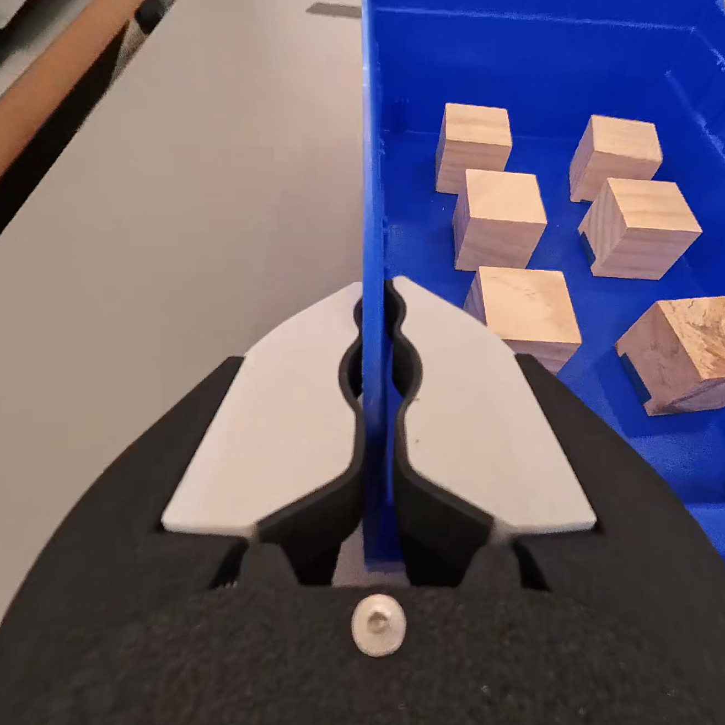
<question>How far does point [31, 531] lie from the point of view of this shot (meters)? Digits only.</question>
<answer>0.193</answer>
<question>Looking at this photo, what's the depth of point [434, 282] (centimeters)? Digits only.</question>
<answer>23.8</answer>
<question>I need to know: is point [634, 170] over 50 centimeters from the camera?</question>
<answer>No.</answer>
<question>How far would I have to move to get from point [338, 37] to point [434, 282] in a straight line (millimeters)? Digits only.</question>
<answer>284</answer>
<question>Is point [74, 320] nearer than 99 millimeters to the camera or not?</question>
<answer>No.</answer>
